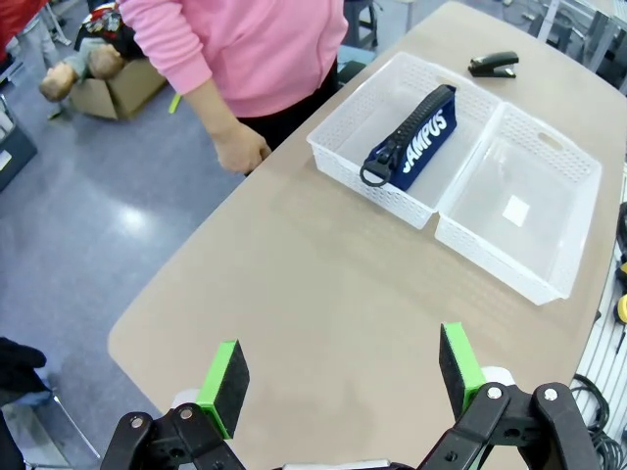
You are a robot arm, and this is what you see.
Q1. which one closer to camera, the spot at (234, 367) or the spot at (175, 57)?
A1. The spot at (234, 367) is in front.

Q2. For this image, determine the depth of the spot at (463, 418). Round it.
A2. Roughly 0.08 meters from the viewpoint.

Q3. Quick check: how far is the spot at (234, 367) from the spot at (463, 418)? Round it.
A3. It comes to 0.09 meters.

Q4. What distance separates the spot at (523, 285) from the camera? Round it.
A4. The spot at (523, 285) sits about 0.43 meters away.

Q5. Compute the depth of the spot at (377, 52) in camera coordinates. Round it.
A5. 2.05 meters, roughly.

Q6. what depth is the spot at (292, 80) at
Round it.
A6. The depth is 0.66 meters.

